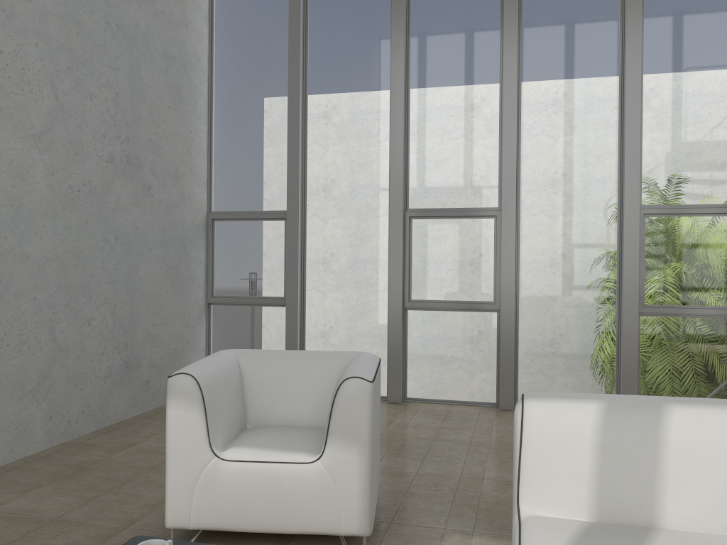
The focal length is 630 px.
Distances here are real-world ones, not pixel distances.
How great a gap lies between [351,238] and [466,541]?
10.6 ft

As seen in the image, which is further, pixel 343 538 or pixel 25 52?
pixel 25 52

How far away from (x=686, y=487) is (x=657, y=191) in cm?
354

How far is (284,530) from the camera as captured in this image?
2.43m

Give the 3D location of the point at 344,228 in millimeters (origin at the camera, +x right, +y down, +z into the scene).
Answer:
(-163, -385, 5464)

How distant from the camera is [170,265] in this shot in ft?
16.9

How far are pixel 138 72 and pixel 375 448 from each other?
3535mm

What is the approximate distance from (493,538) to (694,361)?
2981mm

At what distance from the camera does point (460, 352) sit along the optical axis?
5.23 m

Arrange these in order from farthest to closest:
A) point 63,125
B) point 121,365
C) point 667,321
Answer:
point 667,321 > point 121,365 > point 63,125

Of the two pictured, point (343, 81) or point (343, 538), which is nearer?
point (343, 538)

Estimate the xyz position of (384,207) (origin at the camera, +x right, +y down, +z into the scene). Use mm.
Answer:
(179, -555, 5378)

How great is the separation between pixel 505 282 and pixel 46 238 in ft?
10.8

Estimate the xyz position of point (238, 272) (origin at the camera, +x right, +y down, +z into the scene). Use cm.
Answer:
(-113, 0, 571)

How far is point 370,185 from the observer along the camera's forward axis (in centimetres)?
541

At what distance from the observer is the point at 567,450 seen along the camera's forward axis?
1922mm

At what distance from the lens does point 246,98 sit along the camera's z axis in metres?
5.69

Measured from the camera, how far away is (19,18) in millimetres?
3586

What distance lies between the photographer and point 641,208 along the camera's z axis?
4.85m

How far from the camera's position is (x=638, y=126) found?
478cm

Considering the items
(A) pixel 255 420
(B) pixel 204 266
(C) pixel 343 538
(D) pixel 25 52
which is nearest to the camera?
(C) pixel 343 538

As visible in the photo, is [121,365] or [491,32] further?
[491,32]

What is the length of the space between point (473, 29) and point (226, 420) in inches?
155
